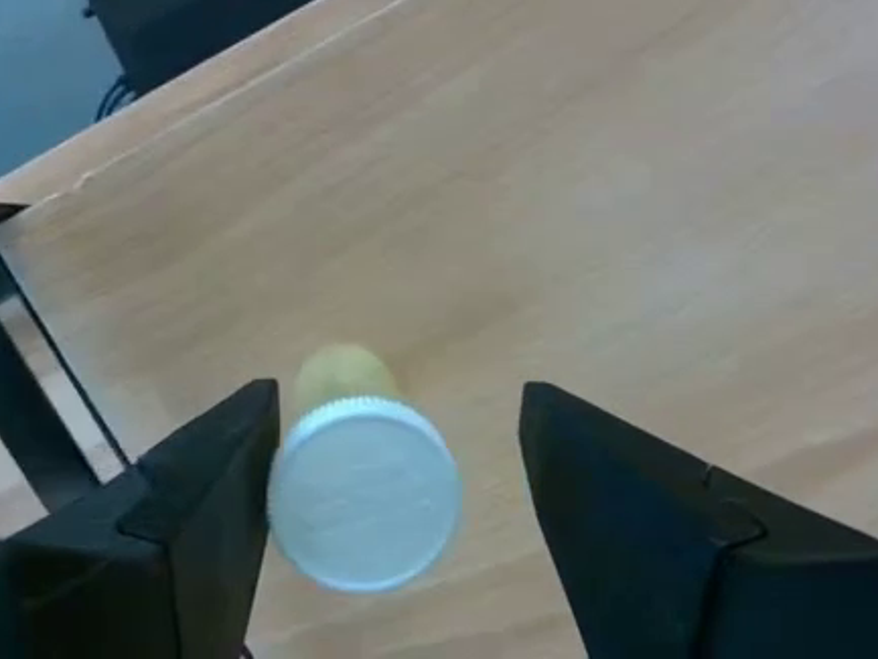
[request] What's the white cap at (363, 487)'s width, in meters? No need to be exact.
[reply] Around 0.03 m across.
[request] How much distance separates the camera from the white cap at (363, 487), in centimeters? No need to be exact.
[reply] 9 cm.
